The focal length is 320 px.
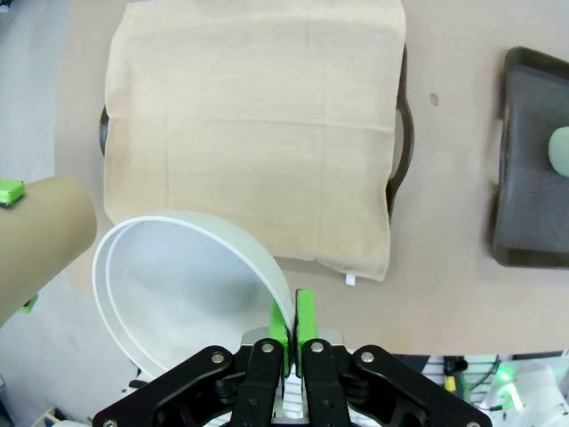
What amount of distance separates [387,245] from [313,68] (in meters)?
0.233

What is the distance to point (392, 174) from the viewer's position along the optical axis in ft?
1.249

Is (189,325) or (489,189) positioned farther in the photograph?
(489,189)

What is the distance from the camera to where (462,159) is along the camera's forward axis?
36.1 centimetres

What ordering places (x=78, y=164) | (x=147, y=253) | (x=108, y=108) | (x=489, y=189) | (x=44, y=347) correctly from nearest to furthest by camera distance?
(x=147, y=253) → (x=489, y=189) → (x=108, y=108) → (x=78, y=164) → (x=44, y=347)

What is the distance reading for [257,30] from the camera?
36.1 cm

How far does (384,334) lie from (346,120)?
0.978ft

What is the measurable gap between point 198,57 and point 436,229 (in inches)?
15.21

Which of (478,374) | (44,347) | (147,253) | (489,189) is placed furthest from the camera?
(44,347)

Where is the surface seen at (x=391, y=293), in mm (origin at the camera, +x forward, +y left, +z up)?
(417, -145, -100)

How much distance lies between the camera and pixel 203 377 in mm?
91

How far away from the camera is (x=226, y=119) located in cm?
39.9

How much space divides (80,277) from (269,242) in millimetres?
389

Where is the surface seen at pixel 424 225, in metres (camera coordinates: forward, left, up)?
(0.389, -0.179, -0.008)

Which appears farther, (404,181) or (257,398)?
(404,181)

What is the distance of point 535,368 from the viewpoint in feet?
1.706

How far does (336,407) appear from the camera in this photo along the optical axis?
2.99 inches

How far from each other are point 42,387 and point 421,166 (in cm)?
336.1

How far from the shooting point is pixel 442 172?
37.0 centimetres

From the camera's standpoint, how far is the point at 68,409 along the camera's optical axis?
2052mm

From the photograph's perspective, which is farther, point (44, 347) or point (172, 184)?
point (44, 347)

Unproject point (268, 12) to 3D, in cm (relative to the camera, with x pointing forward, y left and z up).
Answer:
(35.8, 2.1, 26.8)

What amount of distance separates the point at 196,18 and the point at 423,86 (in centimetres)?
31.6
